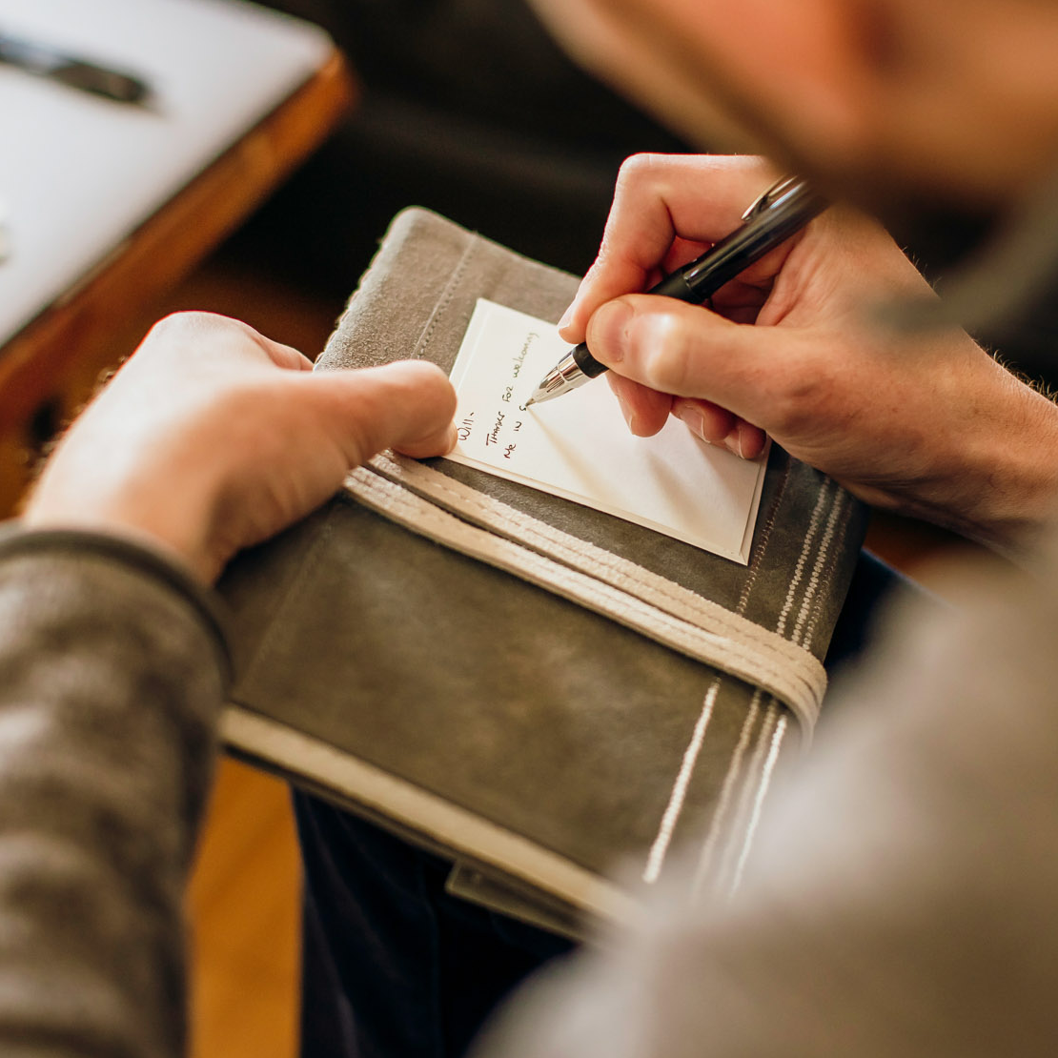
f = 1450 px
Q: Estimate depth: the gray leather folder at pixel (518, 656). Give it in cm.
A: 40.0 centimeters or so.
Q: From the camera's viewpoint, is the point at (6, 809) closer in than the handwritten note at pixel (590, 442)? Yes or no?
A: yes
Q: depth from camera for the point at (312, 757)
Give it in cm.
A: I'd say 37.1 centimeters.
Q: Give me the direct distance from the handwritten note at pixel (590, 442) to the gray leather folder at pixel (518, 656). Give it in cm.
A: ~10.1 centimeters
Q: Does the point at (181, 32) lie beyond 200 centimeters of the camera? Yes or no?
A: no
